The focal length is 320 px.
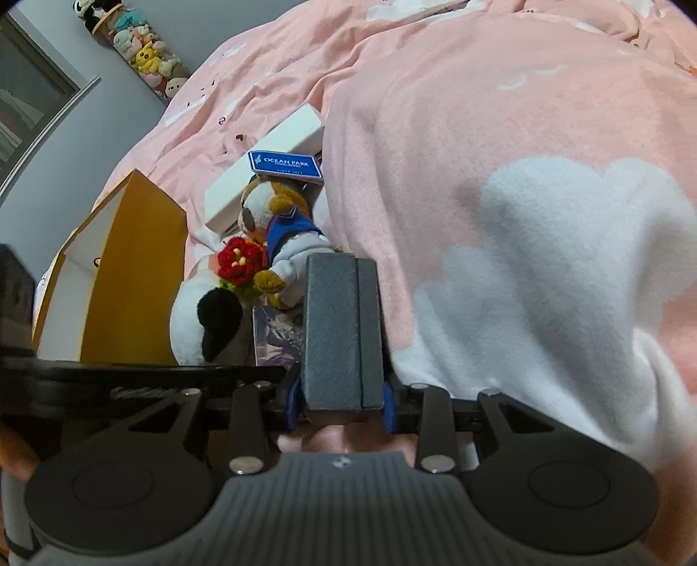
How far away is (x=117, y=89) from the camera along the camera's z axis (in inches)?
53.09

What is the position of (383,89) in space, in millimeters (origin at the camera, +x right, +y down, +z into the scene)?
(25, -129, 172)

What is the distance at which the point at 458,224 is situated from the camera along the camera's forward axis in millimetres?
104

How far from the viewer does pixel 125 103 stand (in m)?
1.43

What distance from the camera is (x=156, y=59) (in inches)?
54.87

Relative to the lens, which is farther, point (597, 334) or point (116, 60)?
point (116, 60)

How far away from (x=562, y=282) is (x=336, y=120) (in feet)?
0.69

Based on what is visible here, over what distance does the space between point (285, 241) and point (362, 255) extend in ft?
0.27

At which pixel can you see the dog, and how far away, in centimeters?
(279, 217), 23.7 centimeters

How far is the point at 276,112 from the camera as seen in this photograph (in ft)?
1.29

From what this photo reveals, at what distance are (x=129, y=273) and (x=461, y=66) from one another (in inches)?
12.43

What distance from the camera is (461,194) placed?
10.0 centimetres

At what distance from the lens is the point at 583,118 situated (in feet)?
0.23

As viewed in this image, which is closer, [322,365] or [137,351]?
[322,365]

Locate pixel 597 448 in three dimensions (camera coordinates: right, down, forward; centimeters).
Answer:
(5.8, 3.5, 5.1)

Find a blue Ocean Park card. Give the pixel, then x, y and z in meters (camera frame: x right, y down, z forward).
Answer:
[285,165], at (-0.050, -0.111, 0.259)

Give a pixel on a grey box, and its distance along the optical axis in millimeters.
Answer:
(342, 331), 127 millimeters

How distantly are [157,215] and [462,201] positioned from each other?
359 millimetres

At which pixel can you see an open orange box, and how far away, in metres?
(130, 278), 0.266 metres

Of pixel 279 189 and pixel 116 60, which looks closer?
pixel 279 189

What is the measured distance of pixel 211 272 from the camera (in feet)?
0.88
